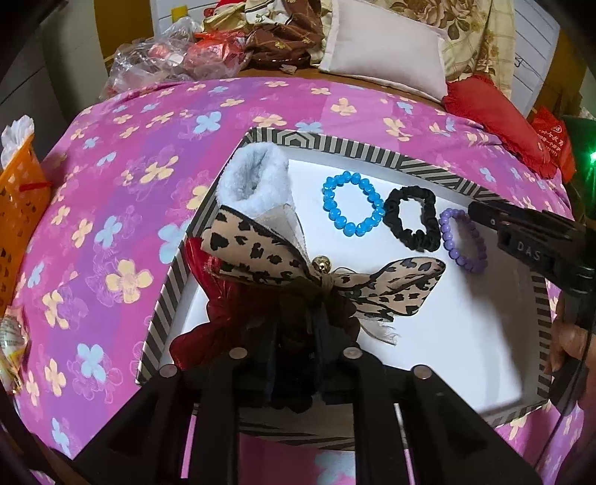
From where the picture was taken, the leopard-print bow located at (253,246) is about 10.9 cm away.
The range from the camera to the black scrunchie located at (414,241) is 17.6 cm.
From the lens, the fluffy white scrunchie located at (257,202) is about 13.4 cm away.
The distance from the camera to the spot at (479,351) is 13.6 cm.
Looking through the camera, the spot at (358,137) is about 26.0 cm away.
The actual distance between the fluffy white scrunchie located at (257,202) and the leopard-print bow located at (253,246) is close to 3.7 cm.
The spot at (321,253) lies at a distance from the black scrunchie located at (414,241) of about 8.1 cm.
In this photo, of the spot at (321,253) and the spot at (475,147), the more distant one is the spot at (475,147).
